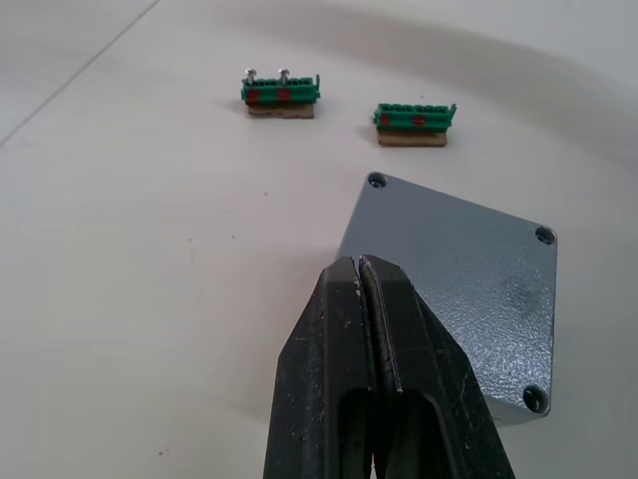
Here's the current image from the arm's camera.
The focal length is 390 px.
> What's the distance from my viewpoint to pixel x=394, y=240 (centimeters)? Return JSON.
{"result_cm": 14}
> What is the direct line distance between the flat grey lid at x=453, y=283 and pixel x=405, y=166 (centimeters)? Return JSON.
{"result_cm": 12}
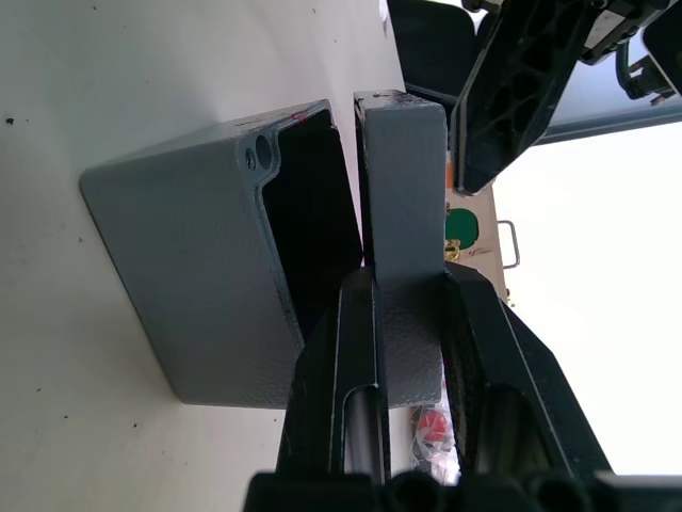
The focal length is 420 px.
> What's the distance from my viewpoint to the lid at x=403, y=181 (centimeters)? Return JSON.
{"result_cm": 8}
> What is the direct line distance between the box at x=201, y=267 and the lid at x=403, y=181 (centimeters)? Return JSON.
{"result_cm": 5}
